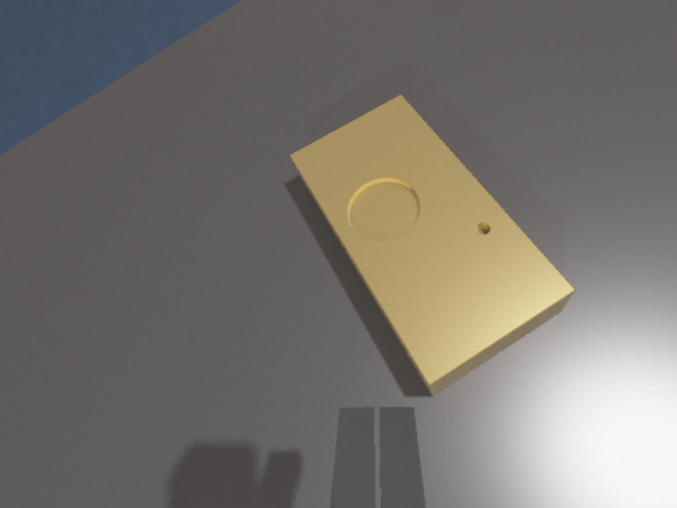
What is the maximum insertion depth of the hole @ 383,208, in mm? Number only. 5
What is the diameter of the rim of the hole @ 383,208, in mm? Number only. 44
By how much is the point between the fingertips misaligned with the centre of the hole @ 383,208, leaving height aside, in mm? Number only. 126
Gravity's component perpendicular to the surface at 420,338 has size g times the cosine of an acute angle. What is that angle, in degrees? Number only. 0
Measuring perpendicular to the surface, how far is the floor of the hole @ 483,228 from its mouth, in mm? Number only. 8
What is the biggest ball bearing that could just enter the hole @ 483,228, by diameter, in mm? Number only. 8
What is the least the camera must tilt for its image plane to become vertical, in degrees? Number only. 62
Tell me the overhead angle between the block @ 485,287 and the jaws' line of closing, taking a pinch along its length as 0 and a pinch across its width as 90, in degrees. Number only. 61
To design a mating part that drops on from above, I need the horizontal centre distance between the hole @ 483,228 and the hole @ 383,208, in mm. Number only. 59
